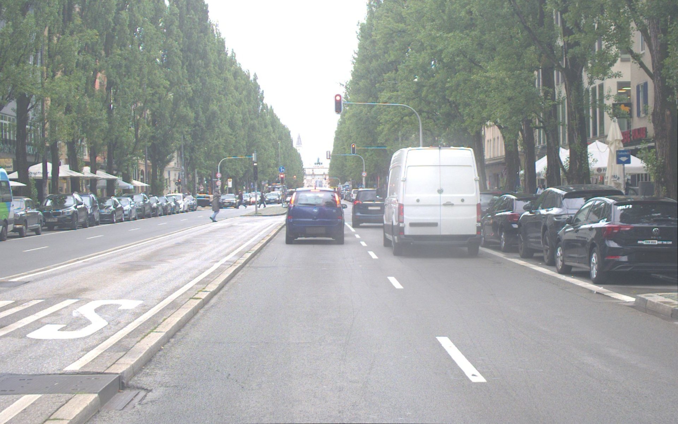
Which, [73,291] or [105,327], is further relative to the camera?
[73,291]

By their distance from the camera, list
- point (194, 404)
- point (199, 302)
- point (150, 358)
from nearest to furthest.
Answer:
point (194, 404) → point (150, 358) → point (199, 302)

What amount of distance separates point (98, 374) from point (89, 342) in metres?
1.92

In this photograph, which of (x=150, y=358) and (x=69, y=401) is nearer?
(x=69, y=401)

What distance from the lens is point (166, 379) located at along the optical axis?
388 inches

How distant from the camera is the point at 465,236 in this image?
89.6 feet

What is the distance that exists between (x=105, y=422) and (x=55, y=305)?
709 cm

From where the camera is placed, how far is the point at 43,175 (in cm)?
6911

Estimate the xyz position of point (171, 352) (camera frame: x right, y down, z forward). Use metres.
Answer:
(-1.53, 1.32, 11.18)

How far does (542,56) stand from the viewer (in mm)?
47010

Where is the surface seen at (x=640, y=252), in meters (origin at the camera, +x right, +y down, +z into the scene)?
(4.76, 0.70, 18.98)

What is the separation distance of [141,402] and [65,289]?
8.57 meters

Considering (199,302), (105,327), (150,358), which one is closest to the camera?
(150,358)

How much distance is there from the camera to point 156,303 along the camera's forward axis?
15.1 metres

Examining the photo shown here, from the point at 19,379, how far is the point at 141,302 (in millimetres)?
5854

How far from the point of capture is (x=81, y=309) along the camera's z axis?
1429cm

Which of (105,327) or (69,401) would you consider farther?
(105,327)

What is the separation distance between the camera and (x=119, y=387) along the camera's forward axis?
895 cm

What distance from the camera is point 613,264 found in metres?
19.2

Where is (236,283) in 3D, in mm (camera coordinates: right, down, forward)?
(-1590, 1191, 19261)

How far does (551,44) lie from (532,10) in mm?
1494

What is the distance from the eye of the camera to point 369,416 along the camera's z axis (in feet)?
26.8

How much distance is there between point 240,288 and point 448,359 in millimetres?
8007
